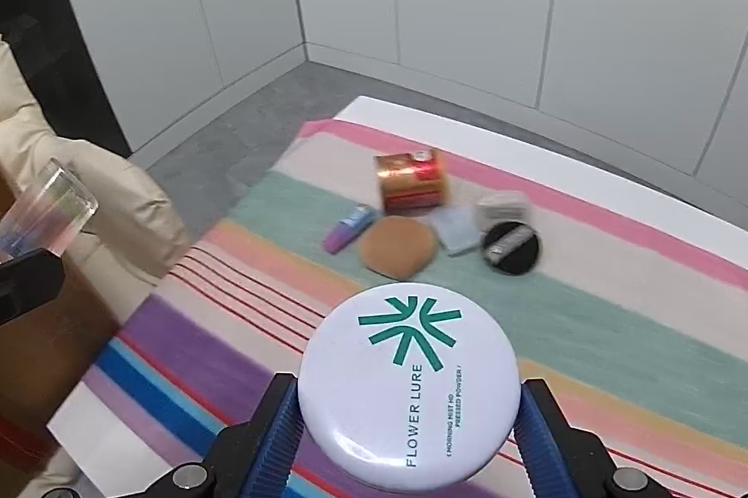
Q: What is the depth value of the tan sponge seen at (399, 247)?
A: roughly 41.2 centimetres
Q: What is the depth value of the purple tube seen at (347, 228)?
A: roughly 42.5 centimetres
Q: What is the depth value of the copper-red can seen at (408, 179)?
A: roughly 42.0 centimetres
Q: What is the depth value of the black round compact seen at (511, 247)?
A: roughly 40.2 centimetres
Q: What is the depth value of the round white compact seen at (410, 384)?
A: roughly 9.9 centimetres
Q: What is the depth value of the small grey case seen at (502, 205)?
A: roughly 41.4 centimetres
